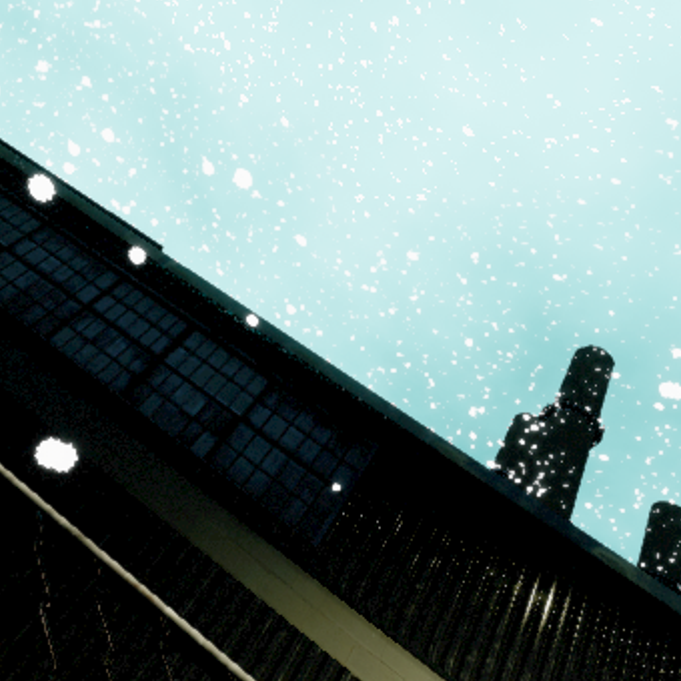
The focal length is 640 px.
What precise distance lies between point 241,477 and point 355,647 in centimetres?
195

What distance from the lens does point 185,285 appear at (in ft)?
26.9

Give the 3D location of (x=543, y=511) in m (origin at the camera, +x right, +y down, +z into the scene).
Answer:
(2.15, 1.83, 7.69)

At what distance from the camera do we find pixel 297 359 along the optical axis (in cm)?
800

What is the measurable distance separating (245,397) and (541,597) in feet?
12.2

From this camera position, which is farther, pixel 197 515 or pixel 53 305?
pixel 53 305

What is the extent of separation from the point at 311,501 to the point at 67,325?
358 centimetres

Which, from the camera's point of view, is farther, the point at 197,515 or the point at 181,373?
the point at 181,373

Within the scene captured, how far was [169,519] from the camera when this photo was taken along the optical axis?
6417 mm

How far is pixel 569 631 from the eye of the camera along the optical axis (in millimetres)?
7103

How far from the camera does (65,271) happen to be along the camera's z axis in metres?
7.98

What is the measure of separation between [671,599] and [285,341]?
16.1 ft

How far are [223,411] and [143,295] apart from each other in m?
1.97

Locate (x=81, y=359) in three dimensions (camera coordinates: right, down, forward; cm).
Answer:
(-311, 22, 730)

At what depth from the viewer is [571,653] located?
6.97 metres

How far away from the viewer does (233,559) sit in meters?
6.40

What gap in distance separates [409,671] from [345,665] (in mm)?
607

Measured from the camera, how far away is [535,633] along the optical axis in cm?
697

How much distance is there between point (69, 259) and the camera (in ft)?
26.6

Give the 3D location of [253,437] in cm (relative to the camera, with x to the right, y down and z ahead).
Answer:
(-106, 108, 742)
